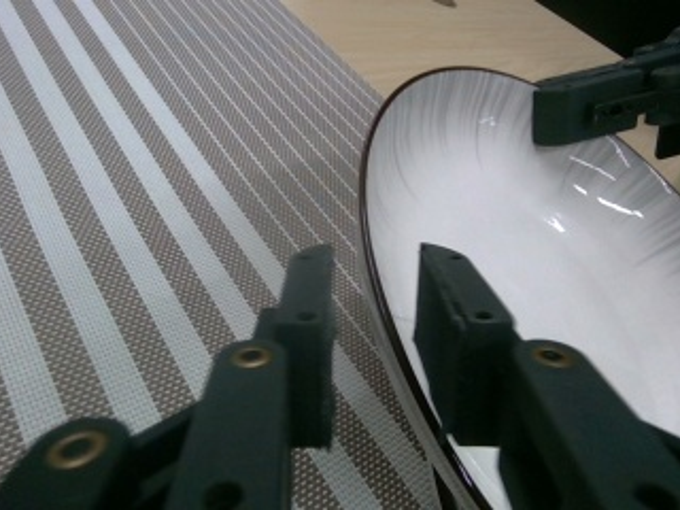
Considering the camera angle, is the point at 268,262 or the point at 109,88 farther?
the point at 109,88

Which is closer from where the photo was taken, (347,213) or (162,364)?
(162,364)

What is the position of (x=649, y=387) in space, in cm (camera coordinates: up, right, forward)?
(-5.0, 11.6, 17.4)

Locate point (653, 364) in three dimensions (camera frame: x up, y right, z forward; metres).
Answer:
(-0.043, 0.122, 0.180)

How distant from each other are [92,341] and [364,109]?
0.224m

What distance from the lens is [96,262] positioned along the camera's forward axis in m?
0.168

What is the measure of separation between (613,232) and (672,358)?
2.15 inches

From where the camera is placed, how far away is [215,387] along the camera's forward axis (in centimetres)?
6.3

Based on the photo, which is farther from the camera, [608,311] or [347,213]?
[347,213]

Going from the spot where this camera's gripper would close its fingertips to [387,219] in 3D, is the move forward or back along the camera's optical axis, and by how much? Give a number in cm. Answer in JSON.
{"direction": "forward", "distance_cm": 3.0}

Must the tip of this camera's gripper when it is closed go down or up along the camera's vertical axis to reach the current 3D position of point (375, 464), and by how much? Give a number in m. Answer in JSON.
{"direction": "down", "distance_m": 0.062}

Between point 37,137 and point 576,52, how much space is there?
0.612m

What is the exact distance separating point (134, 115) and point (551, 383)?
9.05 inches

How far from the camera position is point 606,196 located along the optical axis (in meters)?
0.199

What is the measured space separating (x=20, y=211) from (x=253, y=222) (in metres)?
0.090

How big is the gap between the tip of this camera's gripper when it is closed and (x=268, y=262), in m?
0.090

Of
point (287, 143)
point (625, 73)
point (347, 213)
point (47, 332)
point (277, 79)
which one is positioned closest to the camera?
point (47, 332)

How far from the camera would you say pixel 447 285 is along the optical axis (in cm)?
8.1

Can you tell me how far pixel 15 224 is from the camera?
0.167 m

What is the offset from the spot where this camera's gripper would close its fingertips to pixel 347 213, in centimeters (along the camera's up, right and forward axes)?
(2.8, -0.4, 11.9)

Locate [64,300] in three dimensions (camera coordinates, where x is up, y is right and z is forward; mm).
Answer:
(-16, -94, 155)

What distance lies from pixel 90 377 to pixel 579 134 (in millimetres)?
201

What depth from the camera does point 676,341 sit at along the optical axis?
7.14 inches

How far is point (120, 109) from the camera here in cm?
22.8

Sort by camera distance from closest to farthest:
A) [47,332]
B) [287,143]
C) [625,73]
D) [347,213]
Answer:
[47,332]
[625,73]
[347,213]
[287,143]

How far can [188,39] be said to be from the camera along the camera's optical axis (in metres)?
0.295

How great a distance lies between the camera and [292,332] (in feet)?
0.240
